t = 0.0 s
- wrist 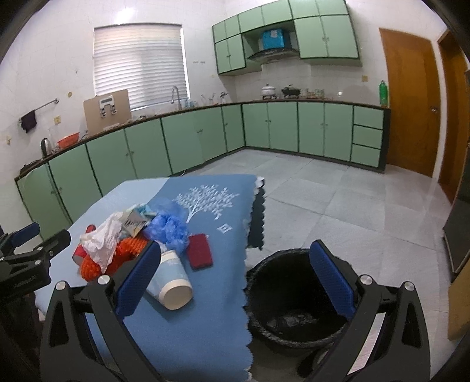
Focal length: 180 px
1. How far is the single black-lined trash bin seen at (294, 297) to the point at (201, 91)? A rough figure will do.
291 cm
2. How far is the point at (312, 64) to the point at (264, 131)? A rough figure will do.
129 cm
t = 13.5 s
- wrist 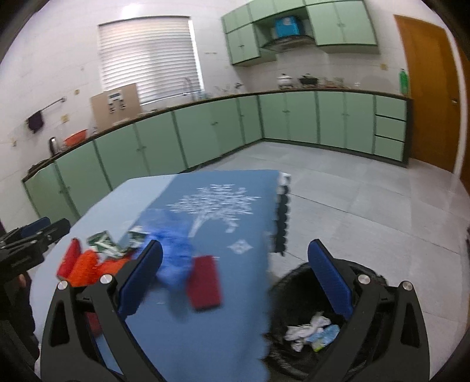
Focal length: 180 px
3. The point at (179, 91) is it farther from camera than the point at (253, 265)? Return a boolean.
true
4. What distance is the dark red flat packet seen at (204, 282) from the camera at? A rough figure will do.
20 cm
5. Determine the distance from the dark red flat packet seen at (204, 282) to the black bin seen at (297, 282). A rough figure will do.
32 cm
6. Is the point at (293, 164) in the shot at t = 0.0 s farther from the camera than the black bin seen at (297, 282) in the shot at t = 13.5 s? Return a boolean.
true
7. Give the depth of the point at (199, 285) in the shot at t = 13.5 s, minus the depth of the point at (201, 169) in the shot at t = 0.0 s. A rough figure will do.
-201 cm
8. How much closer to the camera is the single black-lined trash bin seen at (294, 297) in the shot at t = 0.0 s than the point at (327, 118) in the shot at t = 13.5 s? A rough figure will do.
122 cm
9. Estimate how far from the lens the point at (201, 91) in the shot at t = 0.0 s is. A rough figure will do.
253 cm
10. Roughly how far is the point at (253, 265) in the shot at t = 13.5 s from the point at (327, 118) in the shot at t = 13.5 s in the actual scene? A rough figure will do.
212 cm
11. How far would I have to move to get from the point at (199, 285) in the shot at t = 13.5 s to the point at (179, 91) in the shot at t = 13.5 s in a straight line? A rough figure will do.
251 cm
